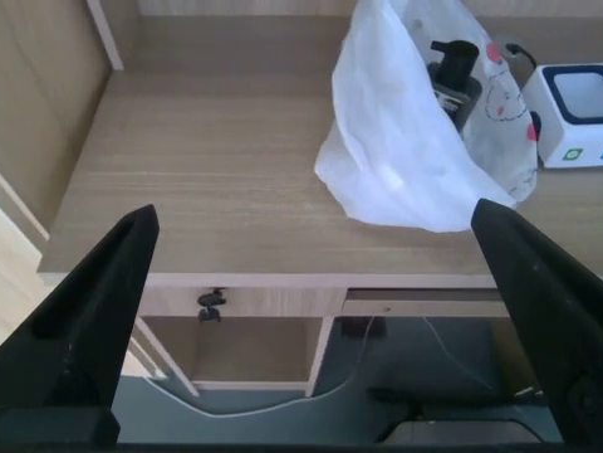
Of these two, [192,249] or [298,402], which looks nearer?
[192,249]

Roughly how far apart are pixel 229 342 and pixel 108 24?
27.26 inches

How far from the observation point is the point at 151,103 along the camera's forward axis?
54.1 cm

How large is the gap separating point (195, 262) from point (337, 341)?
777 millimetres

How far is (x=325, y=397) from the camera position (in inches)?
40.40

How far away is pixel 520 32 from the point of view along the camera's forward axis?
2.256ft

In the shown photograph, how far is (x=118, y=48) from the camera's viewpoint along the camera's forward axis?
56.4 centimetres

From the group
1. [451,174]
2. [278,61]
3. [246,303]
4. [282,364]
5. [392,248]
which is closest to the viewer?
[451,174]

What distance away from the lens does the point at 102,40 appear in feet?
1.841

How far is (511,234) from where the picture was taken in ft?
0.379

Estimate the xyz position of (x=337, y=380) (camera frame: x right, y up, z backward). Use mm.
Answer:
(89, -388, -1049)

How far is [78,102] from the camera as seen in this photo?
52.0cm

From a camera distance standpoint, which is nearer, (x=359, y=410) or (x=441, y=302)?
(x=441, y=302)

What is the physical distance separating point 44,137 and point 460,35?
0.511m

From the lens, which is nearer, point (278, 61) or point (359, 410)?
point (278, 61)

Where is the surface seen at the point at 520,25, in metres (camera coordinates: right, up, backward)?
(0.350, 0.321, -0.697)

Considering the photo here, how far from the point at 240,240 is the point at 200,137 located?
161mm

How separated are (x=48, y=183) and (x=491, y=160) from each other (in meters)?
0.514

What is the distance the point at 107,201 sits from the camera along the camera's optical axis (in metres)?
0.446

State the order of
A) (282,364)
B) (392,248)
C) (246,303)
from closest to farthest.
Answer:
(392,248) → (246,303) → (282,364)

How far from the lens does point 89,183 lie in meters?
0.460

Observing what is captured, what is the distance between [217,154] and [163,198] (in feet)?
0.285

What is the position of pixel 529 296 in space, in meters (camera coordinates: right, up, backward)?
(0.055, -0.017, -0.105)
